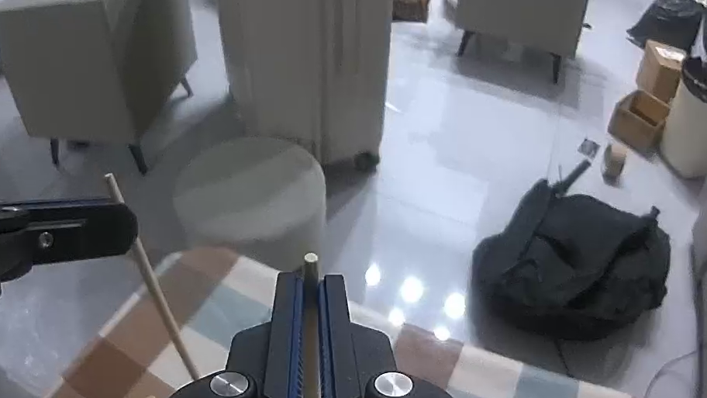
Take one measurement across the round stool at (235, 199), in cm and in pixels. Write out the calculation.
Actual size ≈ 27.3 cm
Endpoints: (174, 192), (325, 210)
Apparent size = sqrt((325 - 174)^2 + (210 - 192)^2) = 152 px
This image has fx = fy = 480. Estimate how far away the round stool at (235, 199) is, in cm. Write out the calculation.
Depth = focal length * actual size / apparent size = 480 * 27.3 / 152 = 86.2 cm
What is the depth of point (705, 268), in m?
0.76
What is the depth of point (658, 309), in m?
0.77
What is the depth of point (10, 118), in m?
1.38
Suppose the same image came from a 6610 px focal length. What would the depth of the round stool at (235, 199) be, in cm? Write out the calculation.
Depth = focal length * actual size / apparent size = 6610 * 27.3 / 152 = 1187.2 cm
